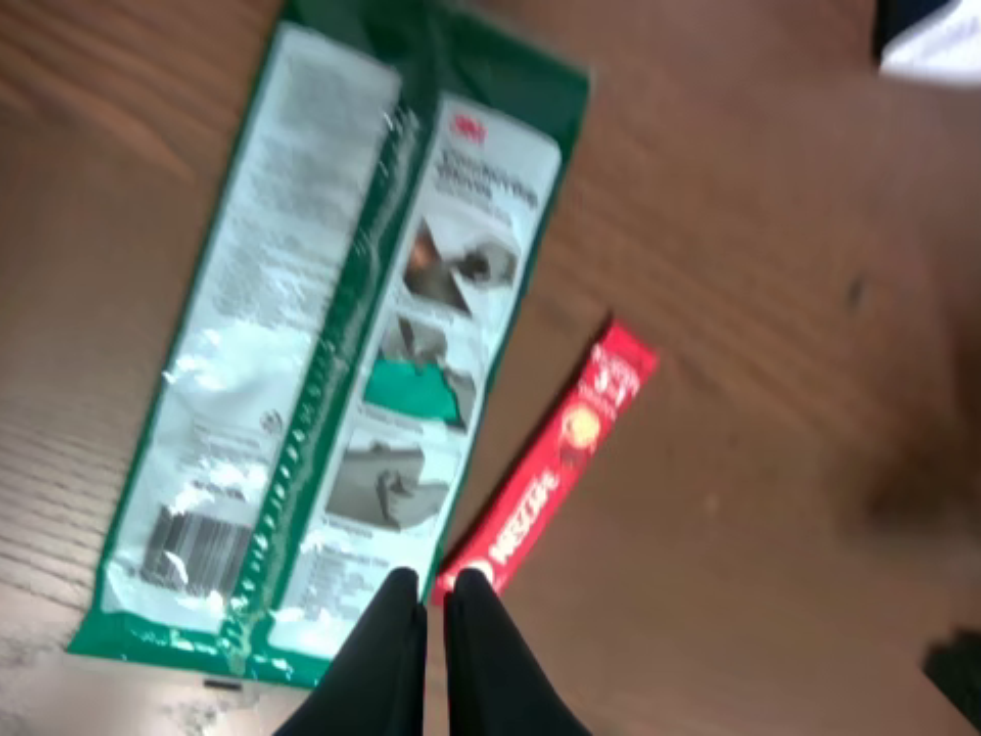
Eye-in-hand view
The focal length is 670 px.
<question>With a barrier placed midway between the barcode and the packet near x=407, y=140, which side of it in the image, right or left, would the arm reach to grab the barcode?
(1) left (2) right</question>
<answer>1</answer>
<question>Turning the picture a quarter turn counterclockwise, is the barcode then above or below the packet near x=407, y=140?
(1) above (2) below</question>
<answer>2</answer>
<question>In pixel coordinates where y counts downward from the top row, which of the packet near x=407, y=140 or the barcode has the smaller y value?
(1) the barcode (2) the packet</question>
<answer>2</answer>
